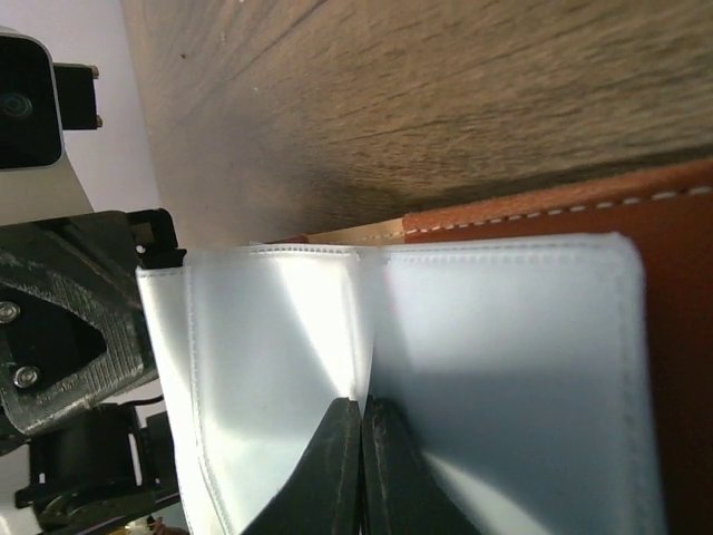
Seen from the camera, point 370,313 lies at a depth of 89 millimetres.
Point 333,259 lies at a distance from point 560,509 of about 59 millimetres.
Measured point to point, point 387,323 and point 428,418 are 19 millimetres apart.
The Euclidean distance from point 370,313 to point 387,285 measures 8 millimetres.
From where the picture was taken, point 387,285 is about 85 millimetres away.
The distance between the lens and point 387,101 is 86 millimetres.
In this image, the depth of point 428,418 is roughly 82 millimetres.
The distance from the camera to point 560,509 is 65 millimetres.
